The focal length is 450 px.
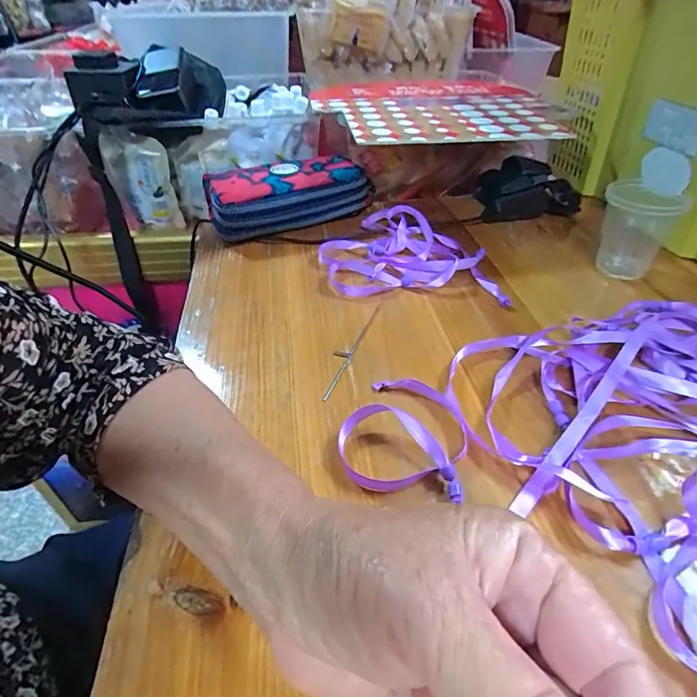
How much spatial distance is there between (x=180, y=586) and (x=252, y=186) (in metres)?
0.397

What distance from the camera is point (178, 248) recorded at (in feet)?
1.913

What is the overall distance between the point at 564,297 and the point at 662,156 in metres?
0.186

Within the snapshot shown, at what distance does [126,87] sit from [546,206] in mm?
517

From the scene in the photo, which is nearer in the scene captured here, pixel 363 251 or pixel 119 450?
pixel 119 450

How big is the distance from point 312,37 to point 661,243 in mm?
619

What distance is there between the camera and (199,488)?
0.623 ft

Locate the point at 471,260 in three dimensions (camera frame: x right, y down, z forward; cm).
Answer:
(12.0, -8.5, 43.7)

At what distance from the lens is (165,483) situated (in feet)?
0.669

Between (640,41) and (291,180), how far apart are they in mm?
441

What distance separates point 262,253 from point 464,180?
0.291 meters

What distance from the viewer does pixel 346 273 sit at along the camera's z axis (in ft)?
1.456

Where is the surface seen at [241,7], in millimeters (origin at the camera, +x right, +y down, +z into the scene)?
(-185, -591, 778)

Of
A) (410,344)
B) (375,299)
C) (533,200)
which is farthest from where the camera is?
(533,200)

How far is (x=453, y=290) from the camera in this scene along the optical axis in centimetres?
42.0

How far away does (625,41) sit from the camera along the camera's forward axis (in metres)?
0.529

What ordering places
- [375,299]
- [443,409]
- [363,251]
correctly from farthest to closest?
[363,251], [375,299], [443,409]

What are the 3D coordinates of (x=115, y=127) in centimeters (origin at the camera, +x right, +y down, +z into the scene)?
(-27.4, -26.0, 52.8)

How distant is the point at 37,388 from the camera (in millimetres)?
234

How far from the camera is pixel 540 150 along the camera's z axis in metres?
0.620

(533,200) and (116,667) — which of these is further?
(533,200)

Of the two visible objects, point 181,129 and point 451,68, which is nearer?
point 181,129

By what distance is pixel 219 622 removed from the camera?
0.213 m
